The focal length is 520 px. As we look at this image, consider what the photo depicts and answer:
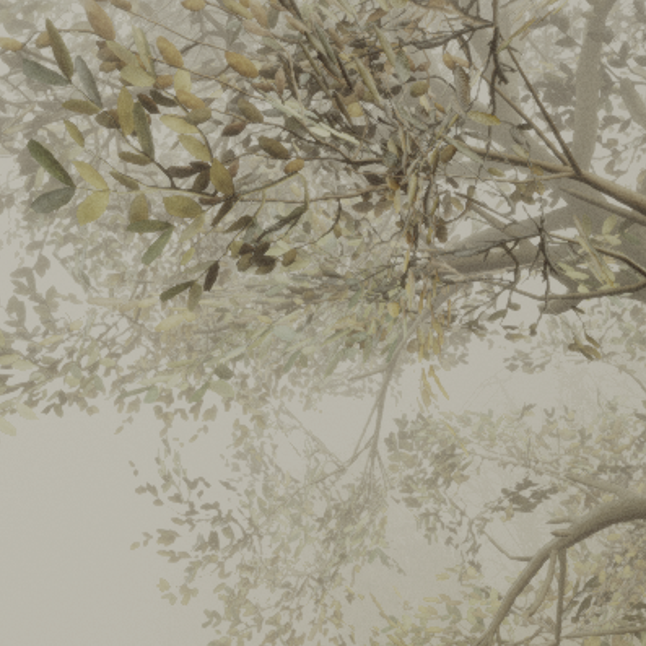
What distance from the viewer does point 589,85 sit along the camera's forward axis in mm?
5299

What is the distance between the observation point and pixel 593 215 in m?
5.55

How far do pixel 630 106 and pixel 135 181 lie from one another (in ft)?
17.8

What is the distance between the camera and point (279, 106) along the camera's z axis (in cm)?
233

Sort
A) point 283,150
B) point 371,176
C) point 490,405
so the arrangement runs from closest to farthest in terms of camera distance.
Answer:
point 283,150 → point 371,176 → point 490,405

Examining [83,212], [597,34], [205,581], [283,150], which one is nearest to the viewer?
[83,212]

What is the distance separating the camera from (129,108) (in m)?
2.27

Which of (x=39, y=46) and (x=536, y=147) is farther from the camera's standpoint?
(x=536, y=147)

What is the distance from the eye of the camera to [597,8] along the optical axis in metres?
4.99

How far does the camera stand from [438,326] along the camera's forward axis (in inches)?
119

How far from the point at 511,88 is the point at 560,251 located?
216 cm

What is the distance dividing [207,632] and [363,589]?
102 feet

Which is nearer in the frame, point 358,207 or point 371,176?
point 371,176

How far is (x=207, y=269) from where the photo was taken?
2.58m

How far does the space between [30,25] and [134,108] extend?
4265 mm

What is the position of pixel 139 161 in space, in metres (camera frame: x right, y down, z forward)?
(-0.82, -0.74, 2.35)

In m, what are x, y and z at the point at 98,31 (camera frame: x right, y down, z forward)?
(-0.96, -1.27, 2.22)

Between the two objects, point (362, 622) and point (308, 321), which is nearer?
point (308, 321)

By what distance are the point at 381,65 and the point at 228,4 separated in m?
0.87

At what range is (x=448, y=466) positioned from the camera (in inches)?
289

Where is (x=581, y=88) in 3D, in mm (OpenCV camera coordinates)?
(2846, -2594, 5377)

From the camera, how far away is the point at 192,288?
2.60m

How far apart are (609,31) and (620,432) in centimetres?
567
